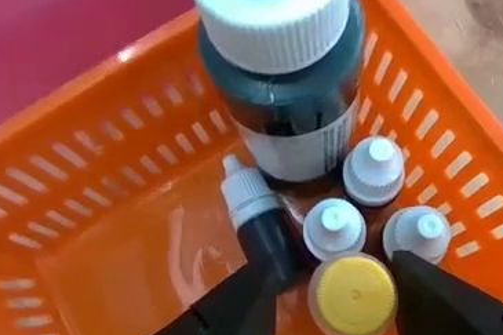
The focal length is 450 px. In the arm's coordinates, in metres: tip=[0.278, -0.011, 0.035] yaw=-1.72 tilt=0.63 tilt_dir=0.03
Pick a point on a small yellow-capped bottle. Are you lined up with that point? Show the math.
Small yellow-capped bottle: pixel (353, 297)
Where the gripper would land if lowered vertically: (344, 274)
Gap right in the picture ≈ 0.003 m
Gap up in the picture ≈ -0.006 m
Picture right, in the arm's axes = (cos(yaw), sin(yaw)) = (cos(-1.72), sin(-1.72)) = (-0.149, -0.989)
Picture up, in the arm's axes = (-sin(yaw), cos(yaw)) = (0.989, -0.149)
Move = gap right × picture right + gap up × picture up = 0.003 × (-0.149, -0.989) + (-0.006) × (0.989, -0.149) = (-0.006, -0.002) m
Target = tip + move = (0.278, -0.011) + (-0.006, -0.002) = (0.272, -0.013) m
Length of the move = √((-0.006)² + (-0.002)²) = 0.006 m
Lined up (within 0.02 m)? 0.006 < 0.02, so yes
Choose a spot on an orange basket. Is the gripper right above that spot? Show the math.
Orange basket: pixel (44, 247)
Where the gripper would land if lowered vertically: (344, 274)
Gap right in the picture ≈ -0.106 m
Gap up in the picture ≈ 0.013 m
Picture right, in the arm's axes = (cos(yaw), sin(yaw)) = (cos(-1.72), sin(-1.72)) = (-0.149, -0.989)
Picture up, in the arm's axes = (-sin(yaw), cos(yaw)) = (0.989, -0.149)
Move = gap right × picture right + gap up × picture up = -0.106 × (-0.149, -0.989) + 0.013 × (0.989, -0.149) = (0.029, 0.103) m
Target = tip + move = (0.278, -0.011) + (0.029, 0.103) = (0.307, 0.092) m
Length of the move = √(0.029² + 0.103²) = 0.107 m
Lined up (within 0.02 m)? 0.107 ≥ 0.02, so no
